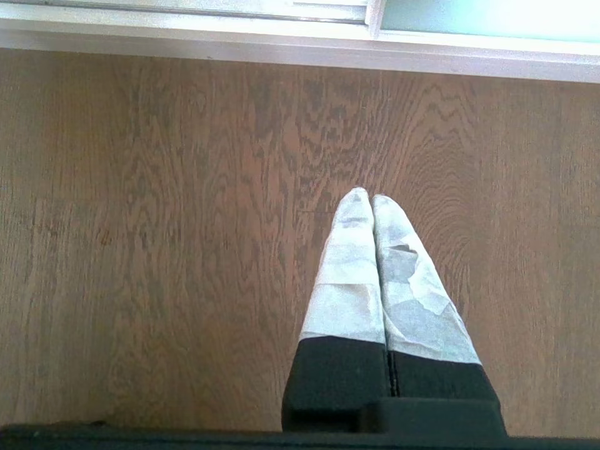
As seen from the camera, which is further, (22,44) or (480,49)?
(22,44)

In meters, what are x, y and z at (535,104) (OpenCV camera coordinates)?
(0.347, -0.179, 0.566)

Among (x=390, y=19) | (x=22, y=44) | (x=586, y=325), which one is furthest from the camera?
(x=22, y=44)

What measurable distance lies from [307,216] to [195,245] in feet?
0.547

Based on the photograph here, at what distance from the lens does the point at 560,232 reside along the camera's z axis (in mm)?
559

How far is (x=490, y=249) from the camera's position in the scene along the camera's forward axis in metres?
0.565

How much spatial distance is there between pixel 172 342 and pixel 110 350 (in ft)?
0.292

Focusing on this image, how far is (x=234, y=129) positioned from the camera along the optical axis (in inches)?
23.37

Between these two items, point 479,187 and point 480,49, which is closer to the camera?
point 480,49

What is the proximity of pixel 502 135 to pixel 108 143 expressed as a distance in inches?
22.65

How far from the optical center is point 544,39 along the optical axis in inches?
19.01

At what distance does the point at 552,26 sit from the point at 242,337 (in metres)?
0.569

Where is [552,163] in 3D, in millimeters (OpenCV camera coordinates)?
(372, -91, 562)

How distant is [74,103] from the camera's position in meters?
0.610

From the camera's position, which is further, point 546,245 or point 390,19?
point 546,245

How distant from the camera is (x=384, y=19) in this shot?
1.563ft

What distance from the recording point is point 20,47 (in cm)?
61.2

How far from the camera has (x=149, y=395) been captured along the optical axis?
58.8 centimetres

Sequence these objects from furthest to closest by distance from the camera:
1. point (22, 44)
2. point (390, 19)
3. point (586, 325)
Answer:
point (22, 44) > point (586, 325) > point (390, 19)

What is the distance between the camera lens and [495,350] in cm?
56.1

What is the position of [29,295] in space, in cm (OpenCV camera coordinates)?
(-38.6, 10.2, 60.3)

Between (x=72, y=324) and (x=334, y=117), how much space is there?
0.479m

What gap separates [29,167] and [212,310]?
1.106 feet
